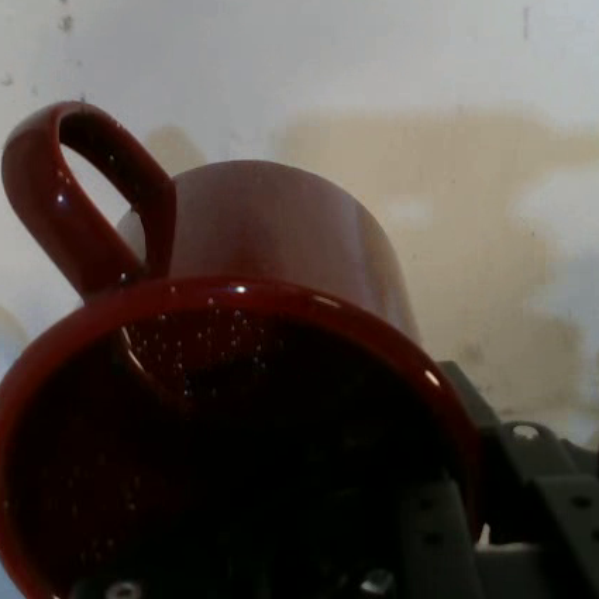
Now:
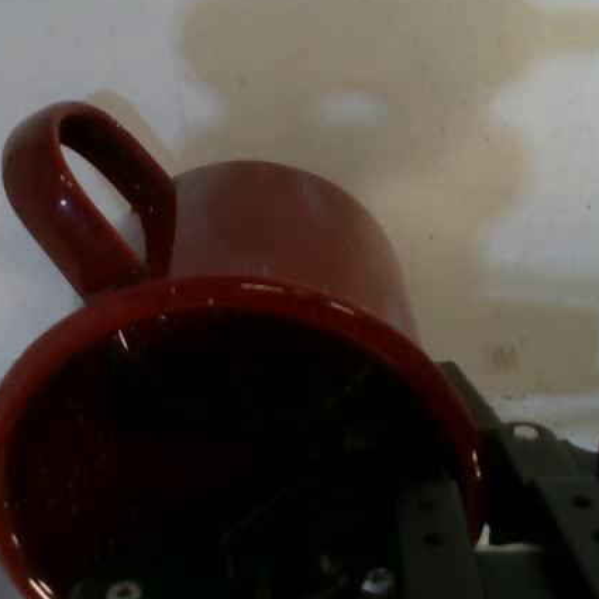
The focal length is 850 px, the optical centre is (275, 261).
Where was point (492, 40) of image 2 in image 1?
[456, 104]
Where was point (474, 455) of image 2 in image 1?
moved
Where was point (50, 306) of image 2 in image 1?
hidden
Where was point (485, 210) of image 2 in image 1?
[454, 234]
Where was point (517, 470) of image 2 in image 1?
on the gripper
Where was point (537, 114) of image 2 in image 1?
[491, 160]
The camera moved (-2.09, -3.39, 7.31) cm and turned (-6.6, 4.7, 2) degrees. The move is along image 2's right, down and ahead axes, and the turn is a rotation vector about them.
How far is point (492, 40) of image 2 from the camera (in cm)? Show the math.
Same point in image 1: (456, 104)
Lens distortion: small
Corrected for the turn = (456, 104) rotated by (6.6, -4.7, -2) degrees = (381, -2)
Disparity in x = 381 - 492 = -111 px
Pixels from centre = 381 - 275 = 106 px
Depth = (focal length * move right - pixels from centre * move ahead) / disparity = (850 * (-2.09) - 106 * 7.31) / (-111) = (-1776.5 - 774.86) / (-111) = -2551.36 / (-111) = 23.0 cm
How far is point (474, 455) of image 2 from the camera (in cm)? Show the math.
Same point in image 1: it moved, so can't triangulate
Depth ~ 14.0 cm
